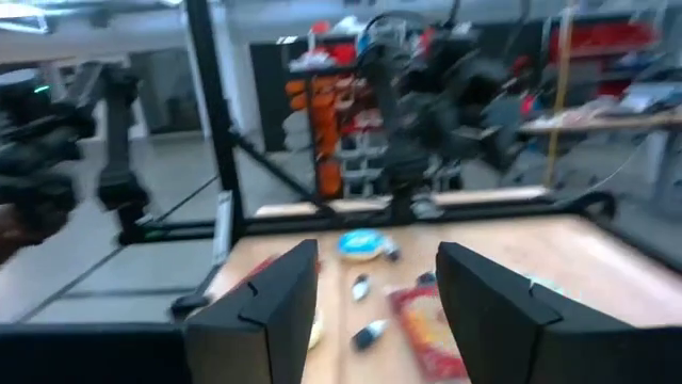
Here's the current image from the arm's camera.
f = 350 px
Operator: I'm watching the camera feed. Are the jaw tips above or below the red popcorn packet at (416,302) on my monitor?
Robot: above
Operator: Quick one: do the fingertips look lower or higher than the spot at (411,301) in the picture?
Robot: higher
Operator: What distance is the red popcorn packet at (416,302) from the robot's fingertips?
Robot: 39.3 cm
